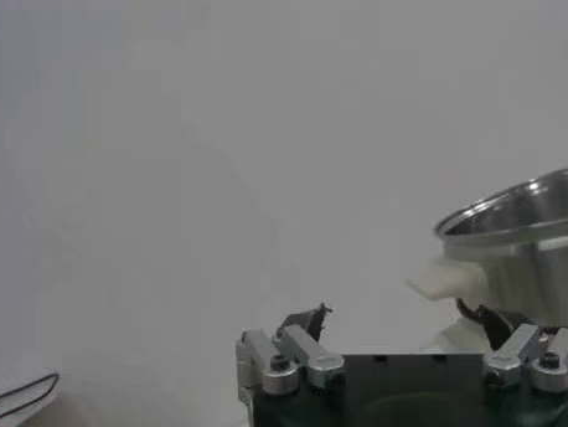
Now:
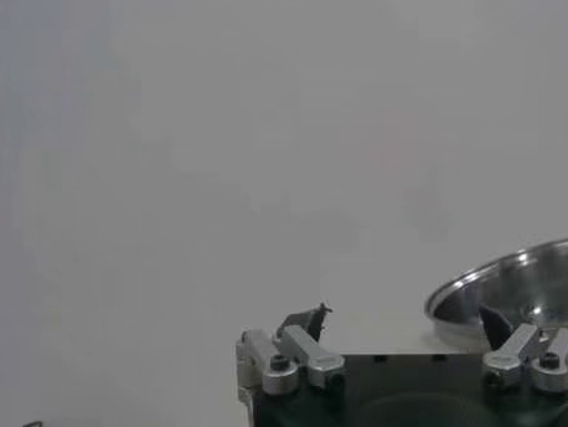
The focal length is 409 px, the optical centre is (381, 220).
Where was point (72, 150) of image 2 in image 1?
[63, 98]
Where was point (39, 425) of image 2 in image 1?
[55, 376]
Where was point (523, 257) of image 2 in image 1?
[535, 186]
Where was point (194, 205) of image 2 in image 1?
[193, 151]
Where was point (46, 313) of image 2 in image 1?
[52, 267]
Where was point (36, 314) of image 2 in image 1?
[42, 268]
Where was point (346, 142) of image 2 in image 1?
[347, 81]
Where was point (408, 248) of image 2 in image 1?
[414, 189]
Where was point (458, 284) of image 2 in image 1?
[468, 213]
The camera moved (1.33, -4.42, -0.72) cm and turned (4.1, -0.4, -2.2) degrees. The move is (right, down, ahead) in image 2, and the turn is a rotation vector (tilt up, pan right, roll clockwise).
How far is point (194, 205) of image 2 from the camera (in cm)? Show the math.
Match in image 1: (193, 151)
Lens distortion: small
Without the rotation = (193, 151) rotated by (-4.1, 0.4, 2.2) degrees = (200, 174)
Disparity in y = 174 − 205 = -31 px
Pixels from centre = 174 − 220 = -46 px
Depth = (focal length × move down − pixels from centre × move ahead) ÷ disparity = (409 × (-4.42) − (-46) × (-0.72)) ÷ (-31) = (-1807.78 − 33.12) ÷ (-31) = -1840.9 ÷ (-31) = 59.4 cm
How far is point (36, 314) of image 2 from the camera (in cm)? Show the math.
Match in image 1: (42, 268)
Lens distortion: small
Without the rotation = (42, 268) rotated by (-4.1, 0.4, 2.2) degrees = (41, 284)
Disparity in y = 284 − 314 = -30 px
Pixels from centre = 284 − 220 = 64 px
Depth = (focal length × move down − pixels from centre × move ahead) ÷ disparity = (409 × (-4.42) − 64 × (-0.72)) ÷ (-30) = (-1807.78 − (-46.08)) ÷ (-30) = -1761.7 ÷ (-30) = 58.7 cm
